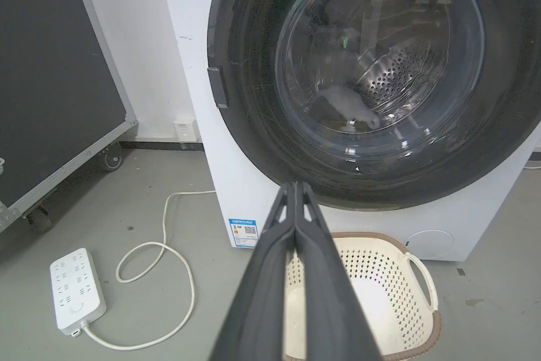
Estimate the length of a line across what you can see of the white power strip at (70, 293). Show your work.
True span ≈ 11.0 cm
Endpoints: (53, 299), (99, 286)
Span in pixels = √((99 − 53)² + (299 − 286)²) = 48 px
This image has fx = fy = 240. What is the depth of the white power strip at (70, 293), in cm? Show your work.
Distance from the camera = focal length × true span ÷ span in pixels = 240 × 11.0 ÷ 48 = 55.0 cm
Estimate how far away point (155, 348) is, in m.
0.501
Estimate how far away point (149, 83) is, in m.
1.004
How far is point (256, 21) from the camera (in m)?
0.333
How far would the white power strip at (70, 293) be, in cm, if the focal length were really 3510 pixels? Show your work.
Distance from the camera = focal length × true span ÷ span in pixels = 3510 × 11.0 ÷ 48 = 804.4 cm
